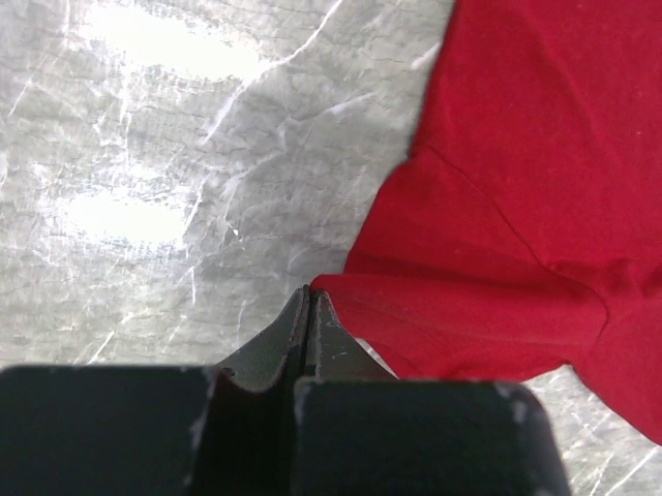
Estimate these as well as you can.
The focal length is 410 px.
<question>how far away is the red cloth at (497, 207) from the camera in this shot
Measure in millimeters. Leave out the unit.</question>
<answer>227</answer>
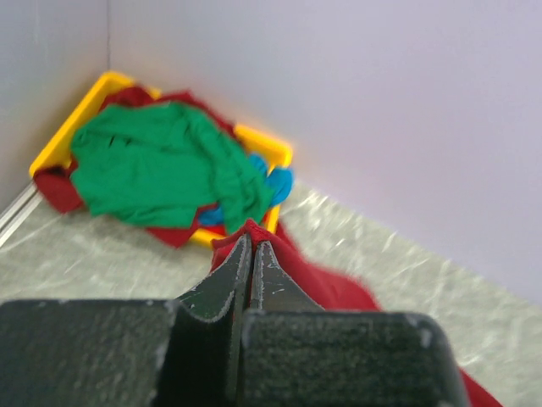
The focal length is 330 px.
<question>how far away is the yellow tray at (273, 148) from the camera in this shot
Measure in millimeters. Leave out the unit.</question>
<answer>653</answer>
